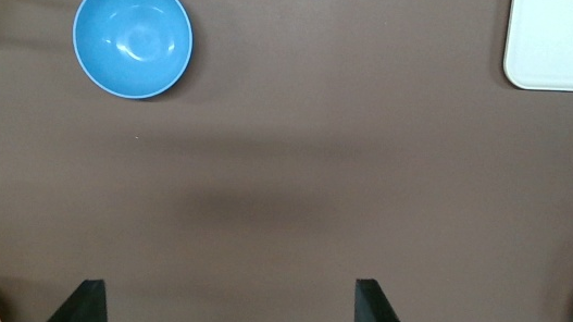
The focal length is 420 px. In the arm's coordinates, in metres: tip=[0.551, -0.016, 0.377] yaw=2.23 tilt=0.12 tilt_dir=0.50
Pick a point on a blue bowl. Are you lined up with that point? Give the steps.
Blue bowl: pixel (131, 32)
Going straight down, the gripper lands at: (256, 115)
Offset right in the image ≈ -0.150 m
Offset up in the image ≈ 0.107 m
Image right, in the arm's axes = (cos(yaw), sin(yaw)) = (cos(2.23), sin(2.23)) = (-0.612, 0.790)
Image up, in the arm's axes = (-sin(yaw), cos(yaw)) = (-0.790, -0.612)
Move = offset right × image right + offset up × image up = -0.150 × (-0.612, 0.790) + 0.107 × (-0.790, -0.612) = (0.007, -0.184) m
Target = tip + move = (0.551, -0.016) + (0.007, -0.184) = (0.558, -0.200) m
Length of the move = √(0.007² + (-0.184)²) = 0.184 m
Lined up (within 0.02 m)? 0.184 ≥ 0.02, so no
